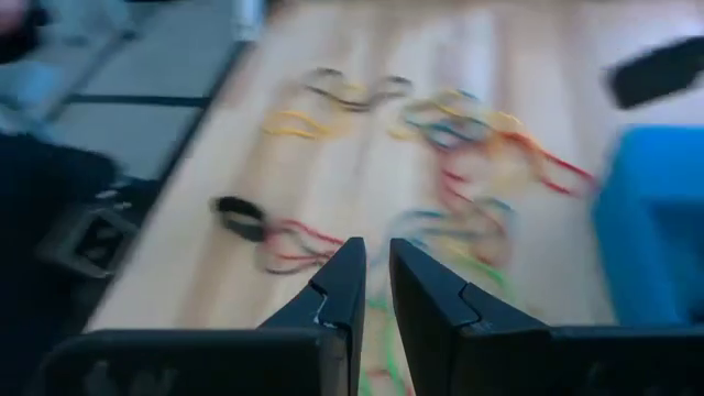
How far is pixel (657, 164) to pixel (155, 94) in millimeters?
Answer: 2062
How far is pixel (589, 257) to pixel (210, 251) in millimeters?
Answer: 290
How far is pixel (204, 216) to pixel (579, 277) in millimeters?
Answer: 301
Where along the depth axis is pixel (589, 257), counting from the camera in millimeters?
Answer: 253
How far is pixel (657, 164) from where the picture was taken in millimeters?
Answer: 248
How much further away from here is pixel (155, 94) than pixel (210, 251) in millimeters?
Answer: 1536
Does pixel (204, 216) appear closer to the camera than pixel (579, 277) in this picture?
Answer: no
